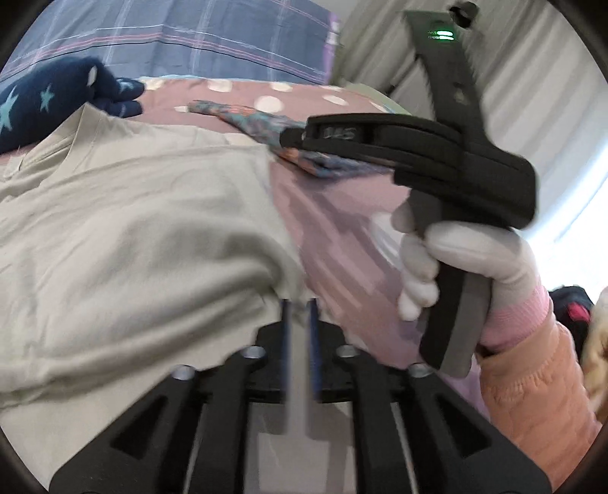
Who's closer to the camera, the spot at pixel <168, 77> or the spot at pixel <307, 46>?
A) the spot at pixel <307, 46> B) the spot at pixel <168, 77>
B
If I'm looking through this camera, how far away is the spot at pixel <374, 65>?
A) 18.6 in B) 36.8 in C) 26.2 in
B
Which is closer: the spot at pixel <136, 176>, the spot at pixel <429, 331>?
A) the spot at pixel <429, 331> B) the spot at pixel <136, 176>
A
